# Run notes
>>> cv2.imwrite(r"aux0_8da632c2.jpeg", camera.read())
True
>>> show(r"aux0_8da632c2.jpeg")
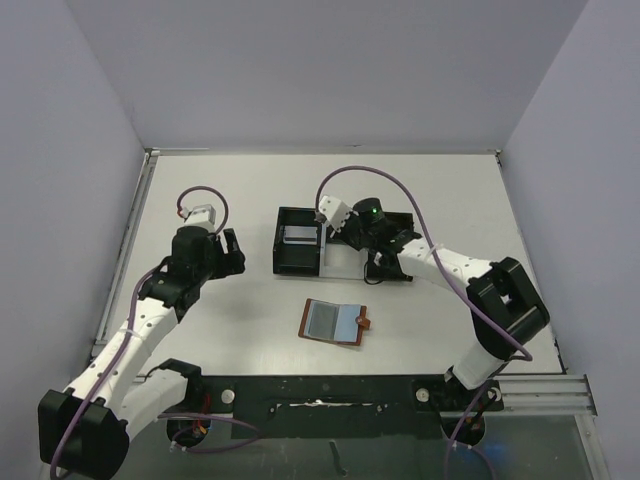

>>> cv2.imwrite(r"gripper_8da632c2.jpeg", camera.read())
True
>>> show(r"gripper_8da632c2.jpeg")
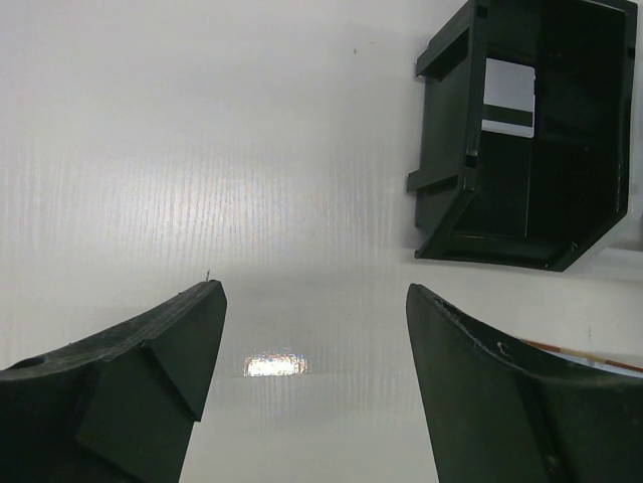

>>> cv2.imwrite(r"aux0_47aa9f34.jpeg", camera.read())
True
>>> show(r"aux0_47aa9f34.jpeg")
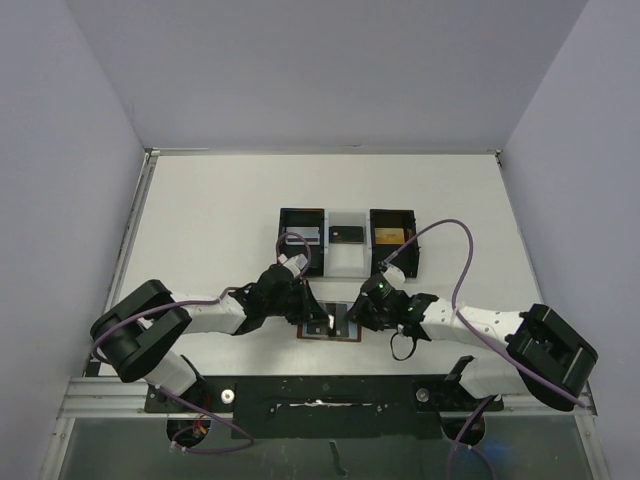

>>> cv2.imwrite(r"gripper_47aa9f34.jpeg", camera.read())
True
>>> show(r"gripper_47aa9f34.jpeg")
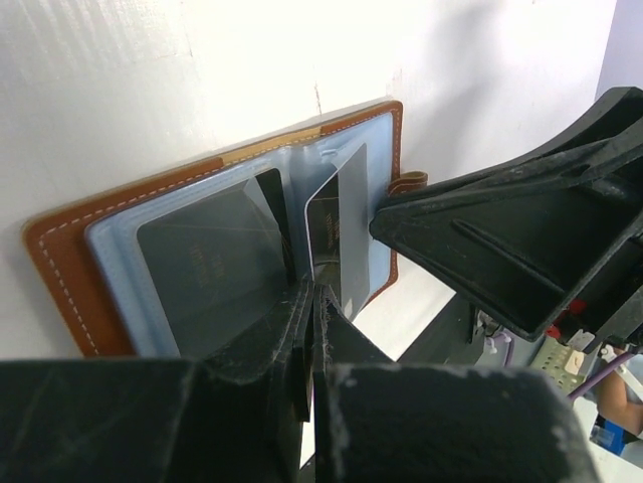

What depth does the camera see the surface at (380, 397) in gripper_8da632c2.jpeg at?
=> 28.9 centimetres
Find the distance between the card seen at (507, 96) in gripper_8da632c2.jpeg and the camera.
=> 30.9 centimetres
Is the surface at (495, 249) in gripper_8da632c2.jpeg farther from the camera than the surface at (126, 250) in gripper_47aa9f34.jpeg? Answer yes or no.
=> yes
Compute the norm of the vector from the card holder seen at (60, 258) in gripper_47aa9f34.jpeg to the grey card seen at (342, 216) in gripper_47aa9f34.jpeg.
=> 9.9 centimetres
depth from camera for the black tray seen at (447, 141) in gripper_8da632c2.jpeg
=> 25.9 centimetres
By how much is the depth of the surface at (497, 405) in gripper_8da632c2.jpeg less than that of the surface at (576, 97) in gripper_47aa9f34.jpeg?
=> 36.9 centimetres
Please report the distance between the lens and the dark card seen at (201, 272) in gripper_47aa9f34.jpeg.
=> 12.8 centimetres
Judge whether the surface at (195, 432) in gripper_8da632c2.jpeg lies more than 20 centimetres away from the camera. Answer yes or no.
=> yes
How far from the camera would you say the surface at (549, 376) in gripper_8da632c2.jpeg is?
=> 6.3 centimetres
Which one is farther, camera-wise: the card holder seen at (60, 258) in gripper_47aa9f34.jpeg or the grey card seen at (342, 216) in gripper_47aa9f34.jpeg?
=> the grey card
